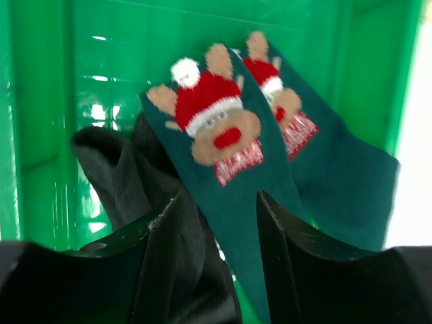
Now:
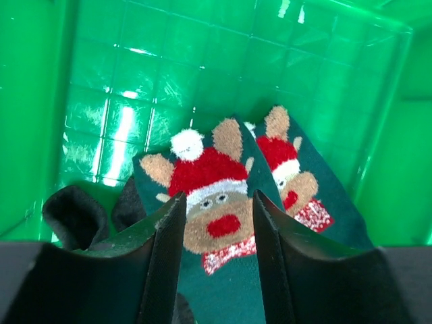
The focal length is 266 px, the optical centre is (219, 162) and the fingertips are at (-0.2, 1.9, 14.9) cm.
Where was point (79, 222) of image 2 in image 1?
[105, 151]
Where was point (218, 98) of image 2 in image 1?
[204, 34]
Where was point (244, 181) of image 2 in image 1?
[238, 98]
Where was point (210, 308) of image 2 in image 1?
[227, 226]
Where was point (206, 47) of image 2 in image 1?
out of view
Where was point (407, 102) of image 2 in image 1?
[361, 16]
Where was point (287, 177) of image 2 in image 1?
[274, 94]
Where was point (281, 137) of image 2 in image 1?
[262, 59]
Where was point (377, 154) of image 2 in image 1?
[346, 68]
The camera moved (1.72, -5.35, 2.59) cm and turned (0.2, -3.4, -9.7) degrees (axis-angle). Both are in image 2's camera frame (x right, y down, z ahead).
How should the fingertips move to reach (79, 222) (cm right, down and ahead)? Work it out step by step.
Same point in image 1: (105, 151)
Lens distortion: small
With the camera's turn undone = (105, 151) rotated by (-0.2, 3.4, 9.7) degrees = (126, 135)
Shift in y = 135 - 222 = -87 px
Pixels from centre = 135 - 162 = -27 px
Depth = (focal length × move down - pixels from centre × move ahead) / shift = (266 × (-5.35) - (-27) × 2.59) / (-87) = (-1423.1 - (-69.93)) / (-87) = -1353.17 / (-87) = 15.6 cm
Right of the camera = (x - centre x) × depth / focal length = (79 - 219) × 15.6 / 266 = -8.2 cm
Down from the camera = (y - centre y) × depth / focal length = (222 - 162) × 15.6 / 266 = 3.5 cm
From the fingertips = (right, down, depth) - fingertips = (-8.2, 3.5, 15.6) - (-0.2, 1.9, 14.9) = (-8.0, 1.6, 0.7) cm
Would the fingertips close on that exact spot? no
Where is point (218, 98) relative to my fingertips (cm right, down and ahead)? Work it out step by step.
Same point in image 1: (204, 34)
Lens distortion: small
With the camera's turn undone = (204, 34) rotated by (-0.2, 3.4, 9.7) degrees = (241, 36)
Shift in y = 36 - 98 = -62 px
Pixels from centre = 36 - 162 = -126 px
Depth = (focal length × move down - pixels from centre × move ahead) / shift = (266 × (-5.35) - (-126) × 2.59) / (-62) = (-1423.1 - (-326.34)) / (-62) = -1096.76 / (-62) = 17.7 cm
Right of the camera = (x - centre x) × depth / focal length = (218 - 219) × 17.7 / 266 = -0.1 cm
Down from the camera = (y - centre y) × depth / focal length = (98 - 162) × 17.7 / 266 = -4.3 cm
From the fingertips = (right, down, depth) - fingertips = (-0.1, -4.3, 17.7) - (-0.2, 1.9, 14.9) = (0.1, -6.2, 2.8) cm
Would the fingertips close on that exact spot? no
